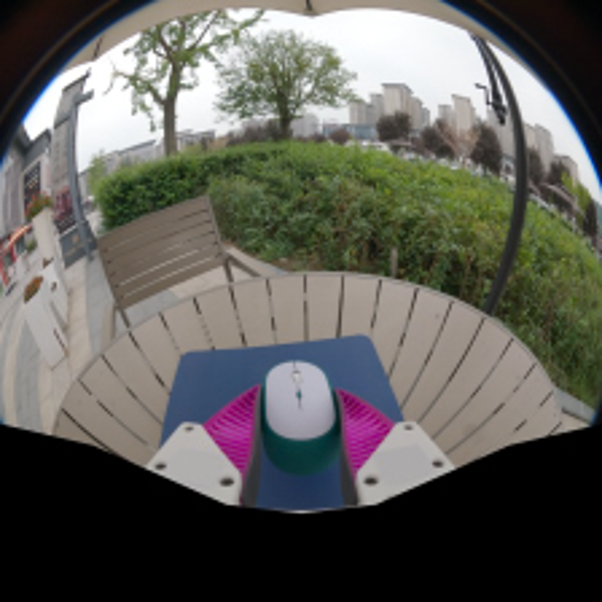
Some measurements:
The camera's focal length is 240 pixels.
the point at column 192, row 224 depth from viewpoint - 0.749 metres
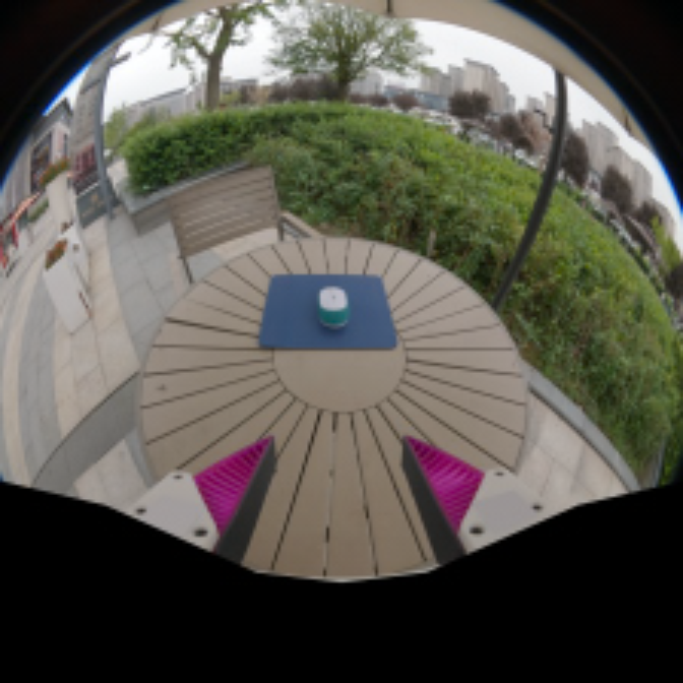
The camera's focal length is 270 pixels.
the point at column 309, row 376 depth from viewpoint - 0.440 metres
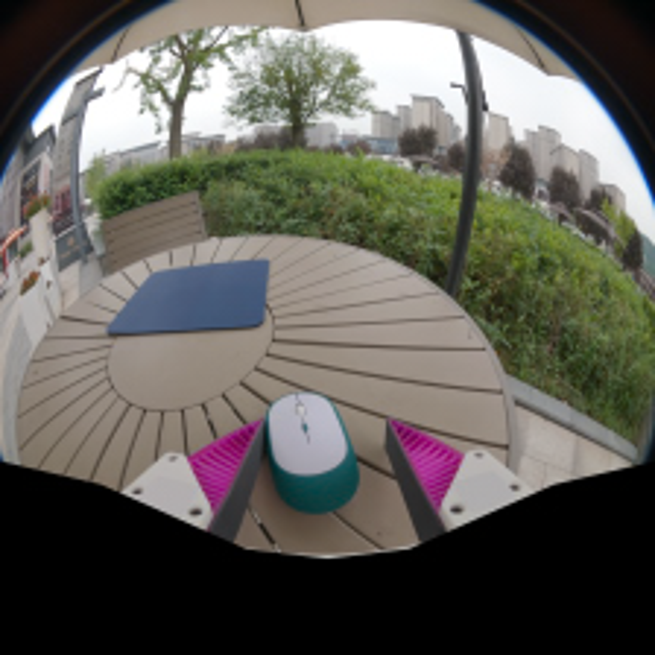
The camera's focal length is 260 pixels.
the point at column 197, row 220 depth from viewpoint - 0.918 metres
